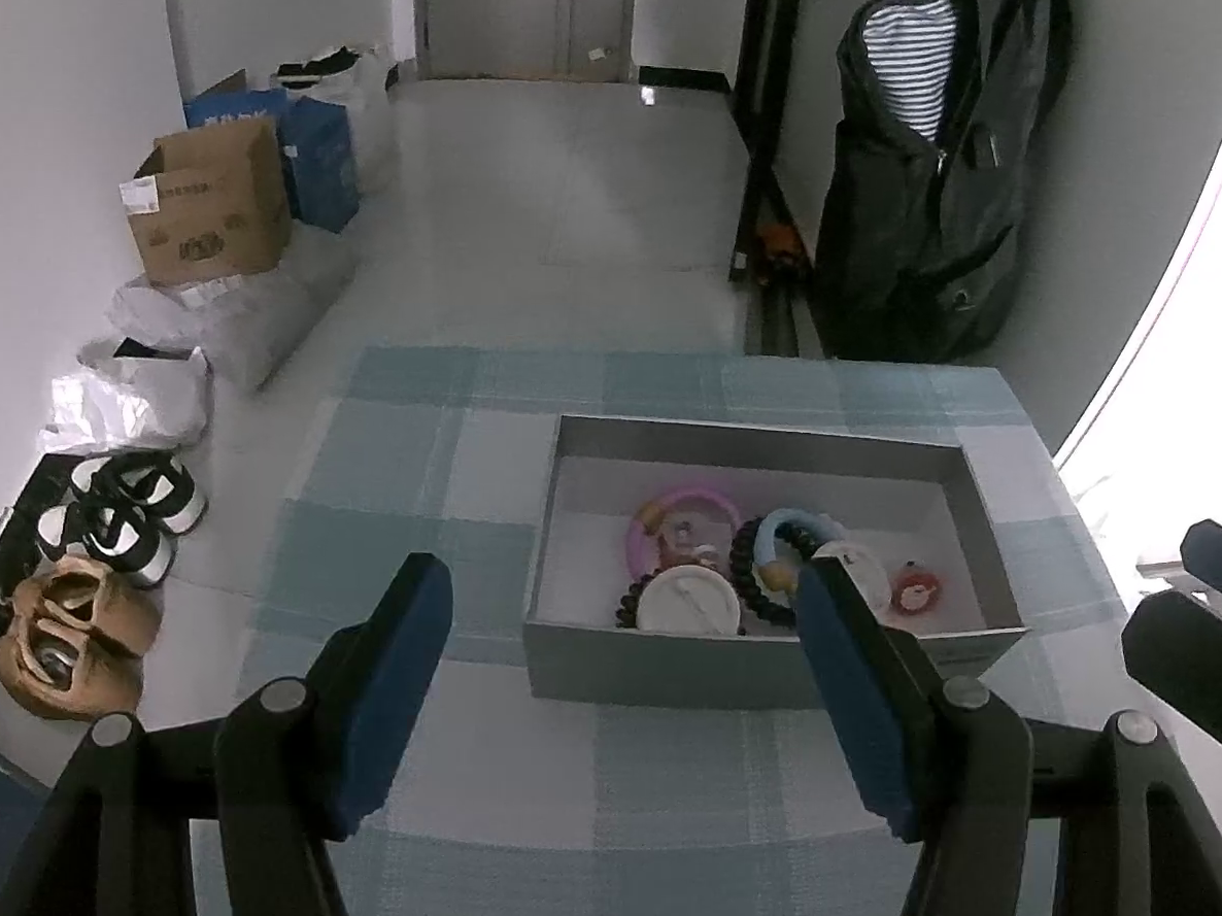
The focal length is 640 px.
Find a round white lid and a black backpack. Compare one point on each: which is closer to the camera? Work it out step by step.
Round white lid: at (686, 600), depth ≈ 24.1 cm
Black backpack: at (916, 246), depth ≈ 52.0 cm
Compare the depths: 24.1 < 52.0
Answer: round white lid
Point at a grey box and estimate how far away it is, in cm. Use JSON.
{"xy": [905, 498], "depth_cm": 27.7}
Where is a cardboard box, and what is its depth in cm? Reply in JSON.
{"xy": [206, 204], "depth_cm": 83.5}
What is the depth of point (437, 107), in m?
1.975
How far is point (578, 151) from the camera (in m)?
1.701
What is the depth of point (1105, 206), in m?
0.388
